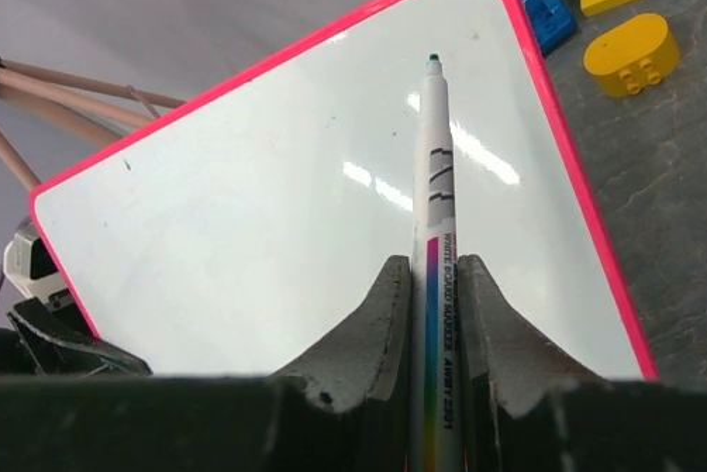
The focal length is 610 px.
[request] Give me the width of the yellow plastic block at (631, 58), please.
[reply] 0.060 metres
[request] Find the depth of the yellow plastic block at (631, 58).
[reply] 0.430 metres
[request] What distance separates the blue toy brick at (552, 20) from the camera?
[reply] 0.509 metres
